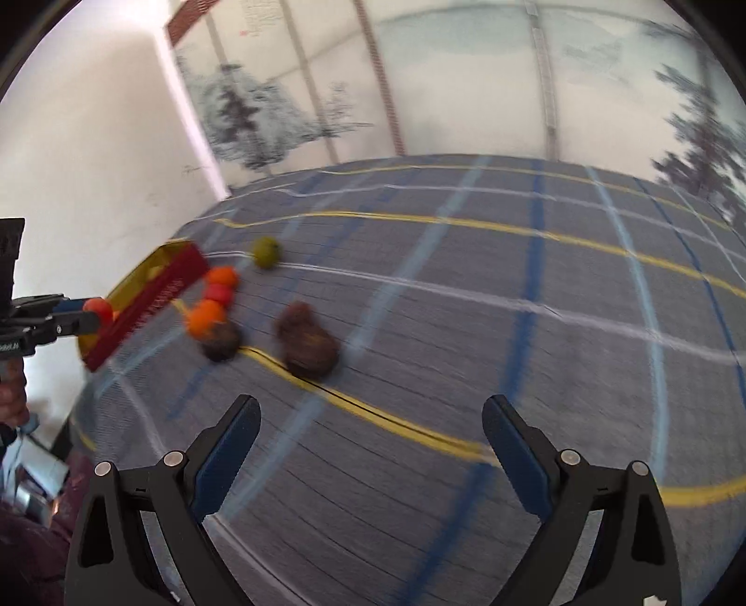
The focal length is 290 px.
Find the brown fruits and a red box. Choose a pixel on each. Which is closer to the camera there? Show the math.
Brown fruits: at (307, 341), depth ≈ 17.4 cm
Red box: at (148, 298), depth ≈ 28.2 cm
Compare the depths: 17.4 < 28.2
Closer: brown fruits
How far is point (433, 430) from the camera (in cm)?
13.8
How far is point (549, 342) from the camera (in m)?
0.15
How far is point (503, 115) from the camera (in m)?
0.60
